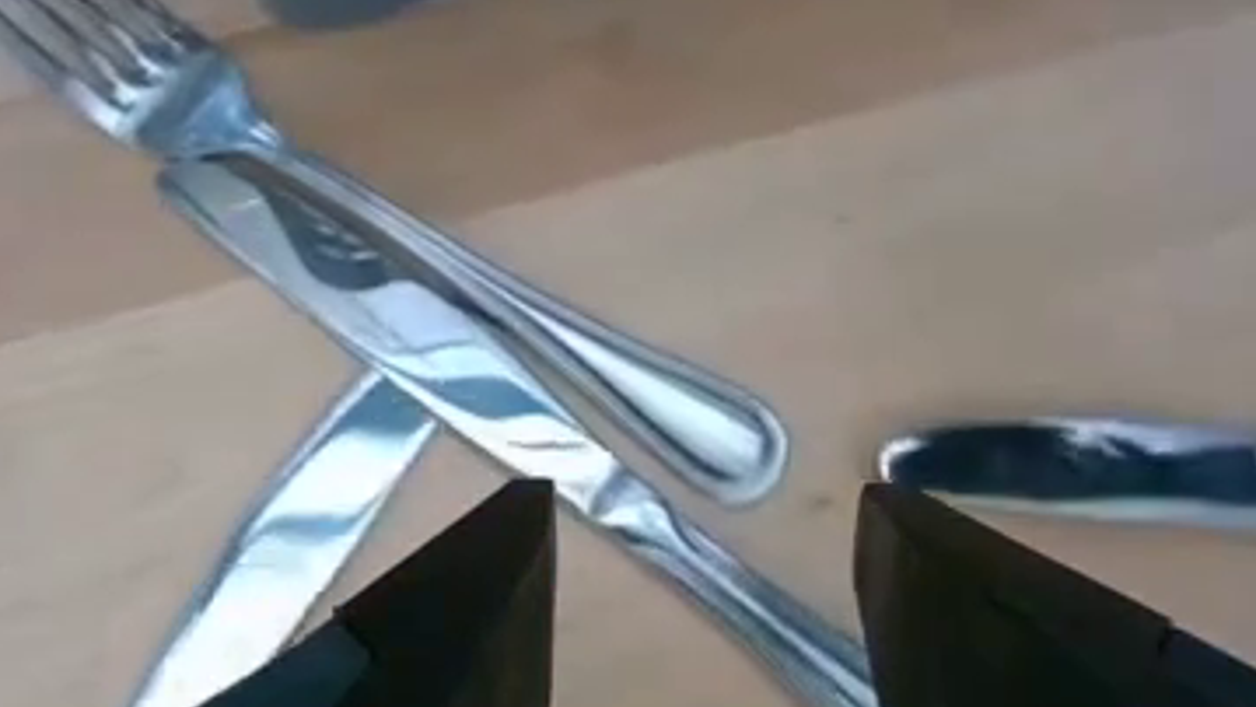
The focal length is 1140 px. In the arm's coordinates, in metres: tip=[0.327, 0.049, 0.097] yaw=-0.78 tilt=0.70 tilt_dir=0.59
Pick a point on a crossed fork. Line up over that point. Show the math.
Crossed fork: at (313, 194)
Spot straight below the gripper: (529, 627)
Error right in the picture ~ -0.045 m
Error up in the picture ~ 0.081 m
Picture right, in the arm's axes = (cos(yaw), sin(yaw)) = (cos(-0.78), sin(-0.78)) = (0.711, -0.703)
Picture up, in the arm's axes = (-sin(yaw), cos(yaw)) = (0.703, 0.711)
Move = error right * picture right + error up * picture up = -0.045 * (0.711, -0.703) + 0.081 * (0.703, 0.711) = (0.025, 0.089) m
Target = tip + move = (0.327, 0.049) + (0.025, 0.089) = (0.352, 0.138) m
Length of the move = sqrt(0.025**2 + 0.089**2) = 0.092 m
Lined up already (within 0.02 m)? 0.092 >= 0.02, so no
